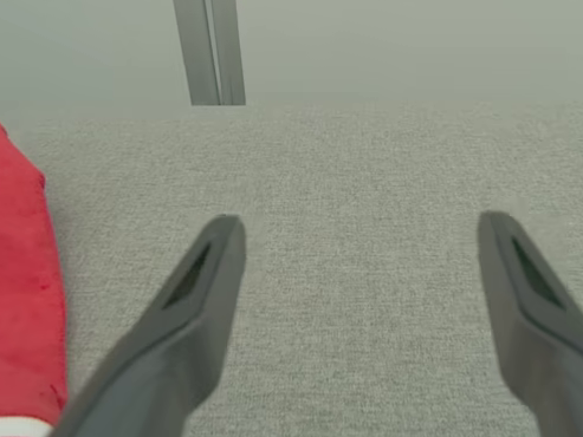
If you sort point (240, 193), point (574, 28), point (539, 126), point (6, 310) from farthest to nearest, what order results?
point (574, 28) → point (539, 126) → point (240, 193) → point (6, 310)

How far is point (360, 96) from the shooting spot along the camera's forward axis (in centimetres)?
77.4

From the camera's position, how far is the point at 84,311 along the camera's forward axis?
0.275m

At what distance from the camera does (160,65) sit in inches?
30.57

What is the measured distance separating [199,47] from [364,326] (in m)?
0.590

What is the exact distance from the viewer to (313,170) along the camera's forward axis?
37.1 cm

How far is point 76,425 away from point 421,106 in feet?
1.404

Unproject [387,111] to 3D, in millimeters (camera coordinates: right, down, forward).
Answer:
(76, -85, 457)

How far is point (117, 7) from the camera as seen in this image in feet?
2.424

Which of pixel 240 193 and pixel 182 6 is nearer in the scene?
pixel 240 193

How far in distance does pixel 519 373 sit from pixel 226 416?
0.164 m

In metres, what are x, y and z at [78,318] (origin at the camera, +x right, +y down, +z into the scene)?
(-0.094, 0.044, 0.272)

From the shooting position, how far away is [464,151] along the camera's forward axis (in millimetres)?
388

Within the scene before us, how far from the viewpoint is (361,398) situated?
0.231 meters

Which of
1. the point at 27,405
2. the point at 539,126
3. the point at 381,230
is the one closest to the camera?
the point at 27,405

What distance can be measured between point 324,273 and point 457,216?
8.8 cm

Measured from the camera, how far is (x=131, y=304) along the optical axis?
27.7 cm

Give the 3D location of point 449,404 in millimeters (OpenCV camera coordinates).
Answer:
(61, 72, 226)

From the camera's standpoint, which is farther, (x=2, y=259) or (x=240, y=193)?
(x=240, y=193)

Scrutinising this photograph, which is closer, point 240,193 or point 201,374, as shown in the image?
point 201,374

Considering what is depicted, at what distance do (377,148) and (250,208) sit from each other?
113 mm

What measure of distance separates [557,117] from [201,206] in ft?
0.939

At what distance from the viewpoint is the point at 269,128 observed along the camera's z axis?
1.433 feet
